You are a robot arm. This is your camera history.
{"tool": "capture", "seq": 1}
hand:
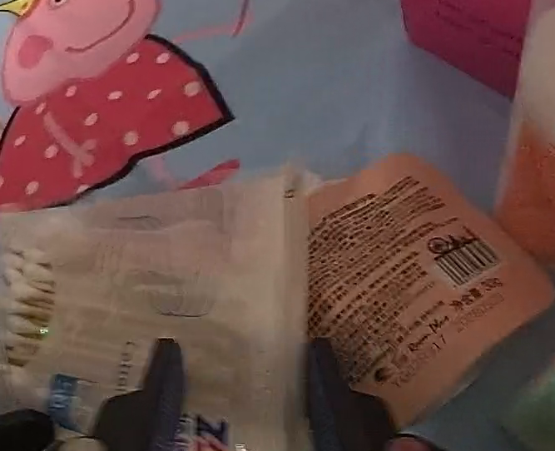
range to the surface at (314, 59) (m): 0.205
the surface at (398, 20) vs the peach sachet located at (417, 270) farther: surface at (398, 20)
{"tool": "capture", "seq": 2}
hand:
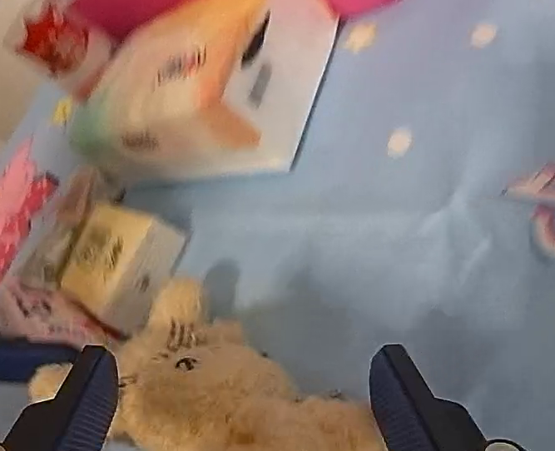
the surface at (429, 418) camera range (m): 0.087
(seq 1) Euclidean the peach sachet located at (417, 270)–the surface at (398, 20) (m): 0.124
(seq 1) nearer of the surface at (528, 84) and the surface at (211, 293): surface at (528, 84)
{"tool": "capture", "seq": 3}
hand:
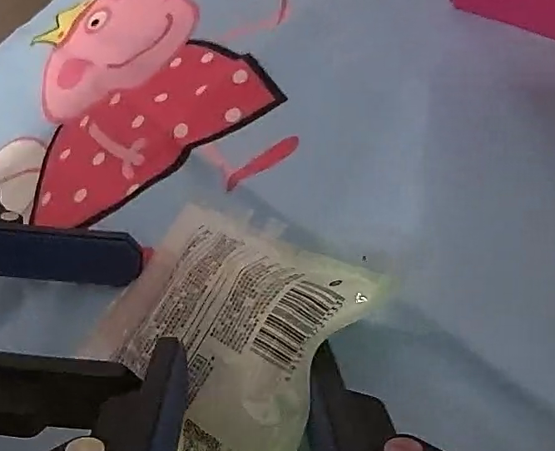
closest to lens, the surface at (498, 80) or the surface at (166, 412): surface at (166, 412)
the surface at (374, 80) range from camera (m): 0.178
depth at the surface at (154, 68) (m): 0.233
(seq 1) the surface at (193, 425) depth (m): 0.125
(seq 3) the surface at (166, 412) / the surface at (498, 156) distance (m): 0.115
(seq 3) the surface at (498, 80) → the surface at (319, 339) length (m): 0.109
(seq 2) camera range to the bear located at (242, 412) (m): 0.122
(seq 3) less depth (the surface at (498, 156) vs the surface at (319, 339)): surface at (319, 339)
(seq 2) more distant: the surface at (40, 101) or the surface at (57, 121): surface at (40, 101)
